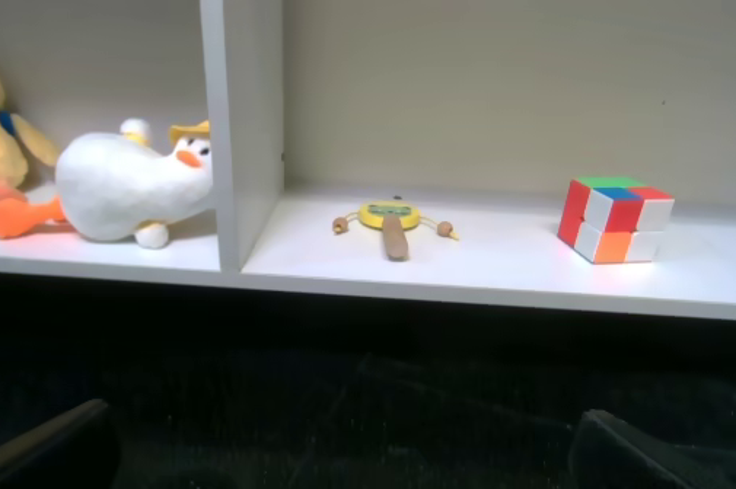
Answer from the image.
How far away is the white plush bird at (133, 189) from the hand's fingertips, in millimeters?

271 mm

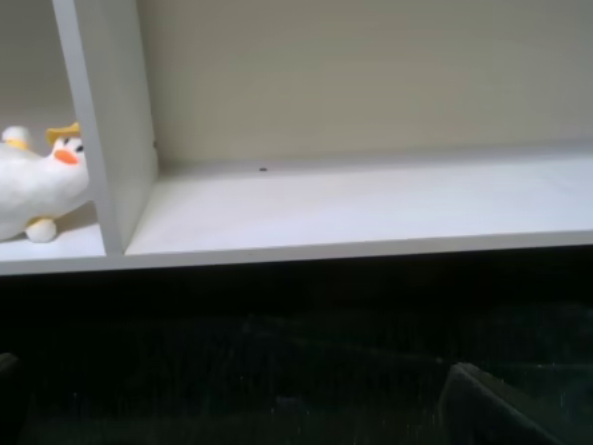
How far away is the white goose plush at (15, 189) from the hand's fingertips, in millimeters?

277 mm

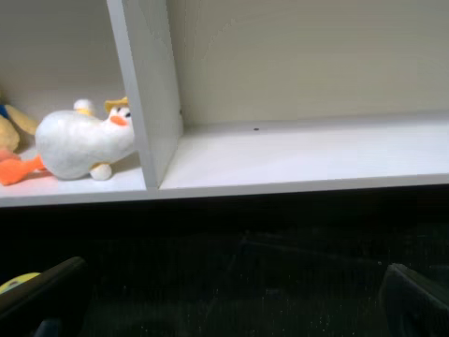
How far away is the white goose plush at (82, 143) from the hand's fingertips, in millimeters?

277 mm

